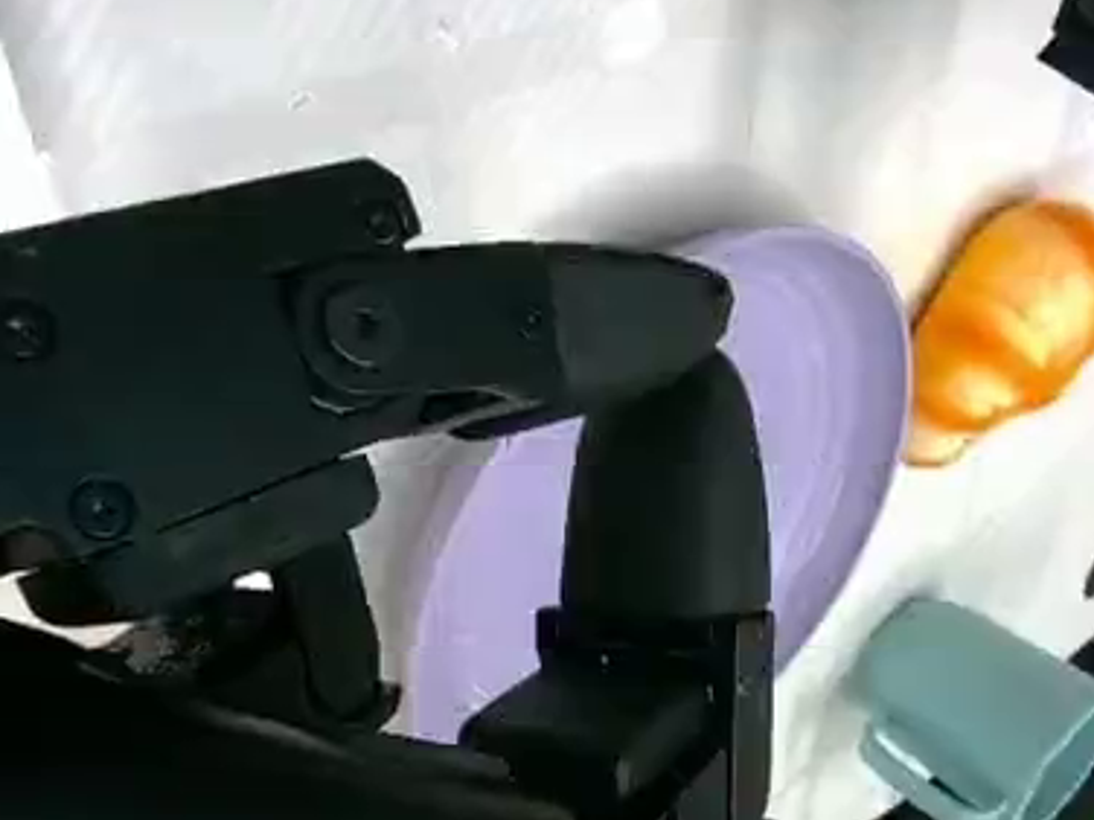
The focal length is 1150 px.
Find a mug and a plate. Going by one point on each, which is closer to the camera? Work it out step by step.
Mug: pixel (987, 716), depth: about 47.7 cm
Plate: pixel (821, 440), depth: about 37.7 cm
Depths: 37.7 < 47.7
Closer: plate
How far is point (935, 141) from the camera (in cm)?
35.3
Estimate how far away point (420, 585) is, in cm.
27.4
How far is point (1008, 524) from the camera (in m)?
0.556
